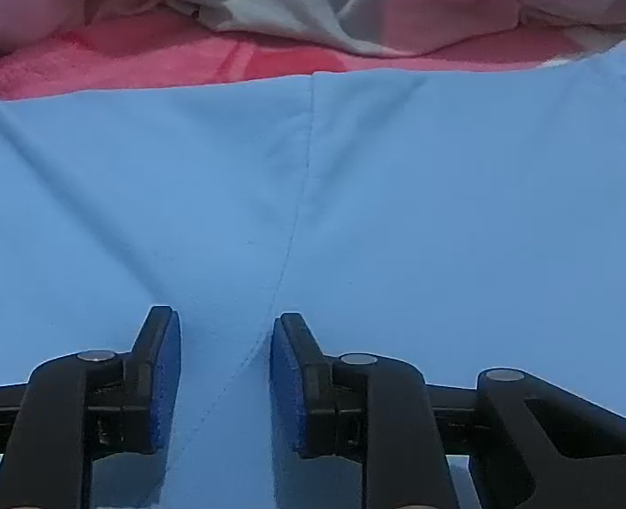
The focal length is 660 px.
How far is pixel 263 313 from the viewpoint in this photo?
0.17 metres

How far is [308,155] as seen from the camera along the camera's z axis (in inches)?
8.65

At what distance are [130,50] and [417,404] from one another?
9.29 inches

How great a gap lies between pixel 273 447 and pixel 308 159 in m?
0.11

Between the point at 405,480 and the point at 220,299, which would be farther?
the point at 220,299

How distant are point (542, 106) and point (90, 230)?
0.17 metres

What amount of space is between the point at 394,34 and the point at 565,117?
0.09 meters

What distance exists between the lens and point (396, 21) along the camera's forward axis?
285 mm

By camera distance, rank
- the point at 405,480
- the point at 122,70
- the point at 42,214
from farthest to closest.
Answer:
1. the point at 122,70
2. the point at 42,214
3. the point at 405,480

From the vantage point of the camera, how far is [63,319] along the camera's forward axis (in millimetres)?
167

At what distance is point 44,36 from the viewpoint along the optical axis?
0.887 ft

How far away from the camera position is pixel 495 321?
0.563 ft

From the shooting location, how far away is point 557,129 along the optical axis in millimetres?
238

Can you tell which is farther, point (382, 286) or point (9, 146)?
point (9, 146)

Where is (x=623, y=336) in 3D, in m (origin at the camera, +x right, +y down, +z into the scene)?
(0.085, 0.024, 0.167)

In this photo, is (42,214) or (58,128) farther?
(58,128)

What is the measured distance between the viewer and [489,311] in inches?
6.85

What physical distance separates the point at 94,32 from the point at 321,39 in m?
0.10

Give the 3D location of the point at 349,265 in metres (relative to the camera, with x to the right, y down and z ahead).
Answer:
(0.010, 0.003, 0.186)

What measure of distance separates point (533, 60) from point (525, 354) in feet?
0.57

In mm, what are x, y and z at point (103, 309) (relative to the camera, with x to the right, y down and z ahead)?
(-55, 15, 170)

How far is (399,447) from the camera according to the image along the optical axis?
0.08 metres

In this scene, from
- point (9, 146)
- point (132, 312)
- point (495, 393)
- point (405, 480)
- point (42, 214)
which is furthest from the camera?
point (9, 146)
